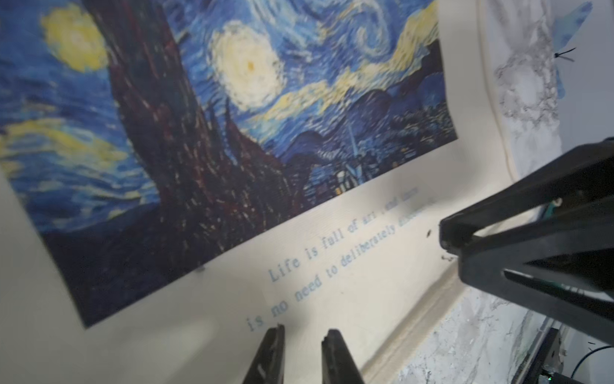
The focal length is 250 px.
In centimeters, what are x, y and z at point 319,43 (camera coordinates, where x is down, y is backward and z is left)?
(-6.4, -11.7, -0.6)

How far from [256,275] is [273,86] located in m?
0.07

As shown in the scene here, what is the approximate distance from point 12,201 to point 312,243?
0.10m

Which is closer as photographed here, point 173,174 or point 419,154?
point 173,174

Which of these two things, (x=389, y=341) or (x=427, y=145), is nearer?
(x=389, y=341)

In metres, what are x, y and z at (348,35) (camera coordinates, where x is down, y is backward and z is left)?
(-0.073, -0.127, -0.021)

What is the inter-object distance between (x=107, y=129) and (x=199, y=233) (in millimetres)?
41

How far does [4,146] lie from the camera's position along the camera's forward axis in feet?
0.20

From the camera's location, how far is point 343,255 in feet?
0.41

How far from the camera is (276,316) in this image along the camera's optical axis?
10.8 centimetres

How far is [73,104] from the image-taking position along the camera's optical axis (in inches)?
2.71

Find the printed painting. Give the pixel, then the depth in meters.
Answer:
[211,105], 0.090 meters

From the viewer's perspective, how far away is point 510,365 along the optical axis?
1.061 ft

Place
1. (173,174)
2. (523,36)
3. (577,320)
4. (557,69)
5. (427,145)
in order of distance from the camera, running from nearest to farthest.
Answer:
(173,174)
(577,320)
(427,145)
(523,36)
(557,69)

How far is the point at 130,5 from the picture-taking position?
0.08 metres

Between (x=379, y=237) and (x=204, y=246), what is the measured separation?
9.3 centimetres

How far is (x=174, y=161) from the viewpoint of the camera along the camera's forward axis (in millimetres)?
84

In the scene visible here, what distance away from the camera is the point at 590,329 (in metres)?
0.10
